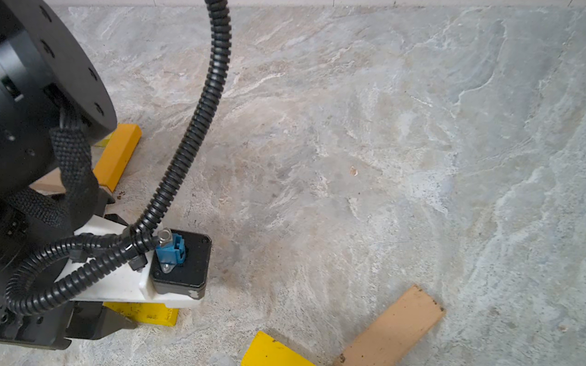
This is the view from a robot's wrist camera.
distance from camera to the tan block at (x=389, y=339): 23.9 cm
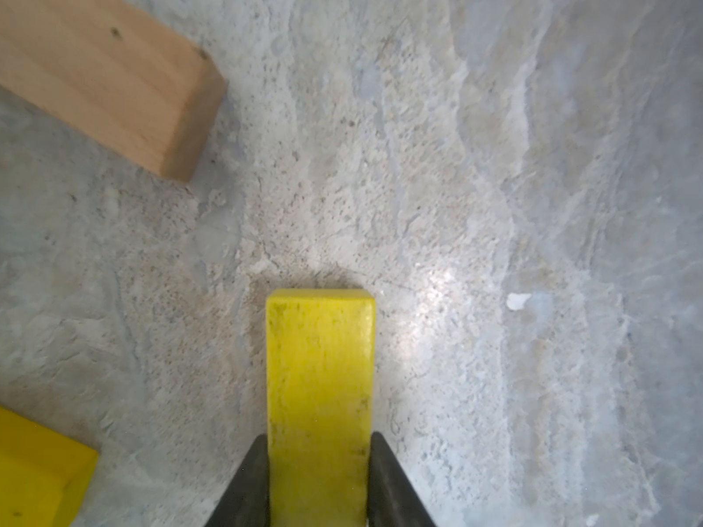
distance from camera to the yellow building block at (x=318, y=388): 7.7 cm
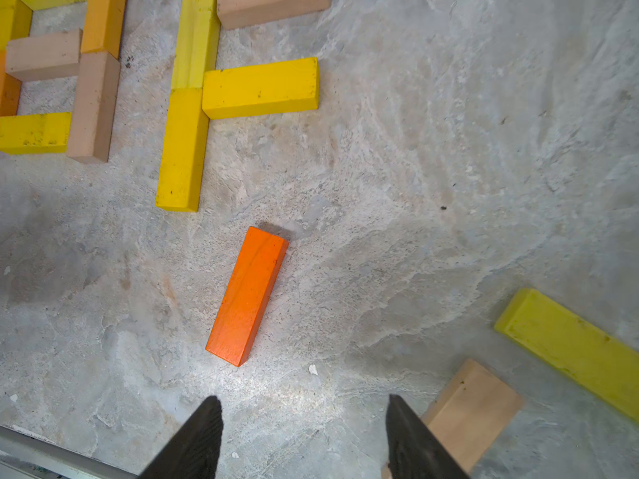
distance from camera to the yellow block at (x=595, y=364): 15.5 cm
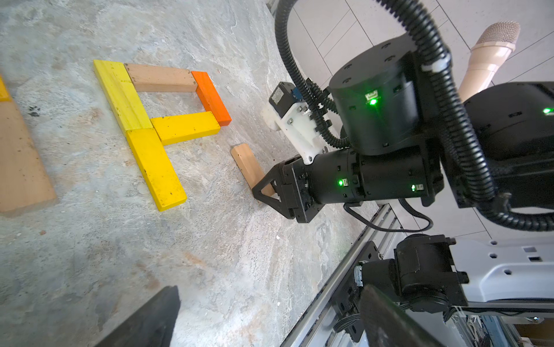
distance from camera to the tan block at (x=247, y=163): 29.9 cm
